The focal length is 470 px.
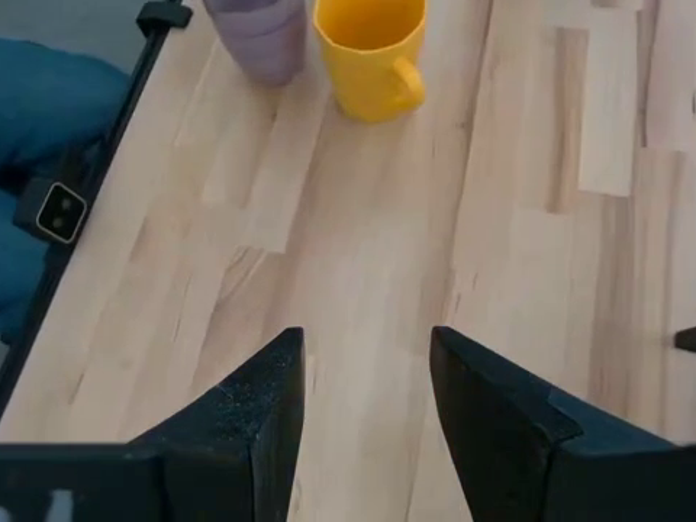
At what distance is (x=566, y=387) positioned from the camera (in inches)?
13.80

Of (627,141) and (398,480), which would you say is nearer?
(398,480)

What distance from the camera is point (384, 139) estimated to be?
43.6 centimetres

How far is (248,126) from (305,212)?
4.40 inches

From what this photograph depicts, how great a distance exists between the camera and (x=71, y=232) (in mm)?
409

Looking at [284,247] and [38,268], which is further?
[38,268]

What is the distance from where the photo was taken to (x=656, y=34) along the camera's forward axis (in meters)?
0.454

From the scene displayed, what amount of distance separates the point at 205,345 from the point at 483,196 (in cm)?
26.7

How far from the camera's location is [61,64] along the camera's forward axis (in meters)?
0.656

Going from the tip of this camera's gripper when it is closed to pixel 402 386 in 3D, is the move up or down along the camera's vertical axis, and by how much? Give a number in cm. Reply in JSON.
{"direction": "down", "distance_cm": 7.6}

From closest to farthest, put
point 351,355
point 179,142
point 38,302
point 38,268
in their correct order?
point 351,355 → point 38,302 → point 179,142 → point 38,268

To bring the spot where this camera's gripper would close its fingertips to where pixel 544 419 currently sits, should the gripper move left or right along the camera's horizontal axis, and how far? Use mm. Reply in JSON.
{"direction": "right", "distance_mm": 21}

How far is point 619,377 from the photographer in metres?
0.350

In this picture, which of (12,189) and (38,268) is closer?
(38,268)

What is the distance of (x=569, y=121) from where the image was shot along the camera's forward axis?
428 mm

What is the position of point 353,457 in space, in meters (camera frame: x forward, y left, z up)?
(0.344, -0.003, -0.145)

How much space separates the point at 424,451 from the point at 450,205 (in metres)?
0.201

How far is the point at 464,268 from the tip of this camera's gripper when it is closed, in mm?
292

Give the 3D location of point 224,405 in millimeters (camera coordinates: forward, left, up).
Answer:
(67, 18, -21)

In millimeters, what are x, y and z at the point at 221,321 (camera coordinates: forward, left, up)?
(387, 106, -50)

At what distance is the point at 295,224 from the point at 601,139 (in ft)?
0.912

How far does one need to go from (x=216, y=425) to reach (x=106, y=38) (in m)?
1.973

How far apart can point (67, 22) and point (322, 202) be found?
1.838m

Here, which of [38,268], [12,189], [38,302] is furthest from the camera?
[12,189]

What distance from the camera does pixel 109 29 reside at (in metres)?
1.652

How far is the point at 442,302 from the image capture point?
379mm

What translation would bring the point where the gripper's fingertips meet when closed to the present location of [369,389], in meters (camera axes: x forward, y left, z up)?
(0.250, -0.010, -0.079)
